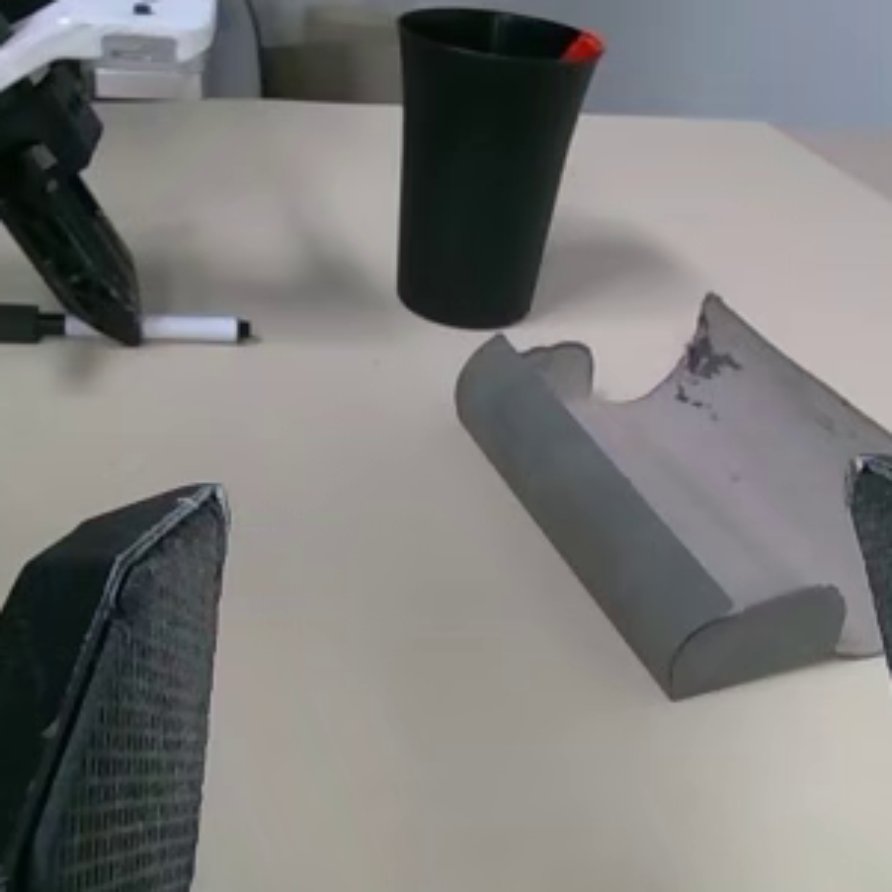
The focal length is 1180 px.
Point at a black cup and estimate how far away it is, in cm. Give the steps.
Location: (457, 247)
Opposite edges: (405, 168), (562, 170)
Apparent size = sqrt((562 - 405)^2 + (170 - 168)^2) = 157 px
Actual size ≈ 6.2 cm
Depth = focal length * actual size / apparent size = 1180 * 6.2 / 157 = 46.6 cm
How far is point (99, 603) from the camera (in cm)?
7.3
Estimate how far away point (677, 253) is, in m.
0.587
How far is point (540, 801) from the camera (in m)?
0.279
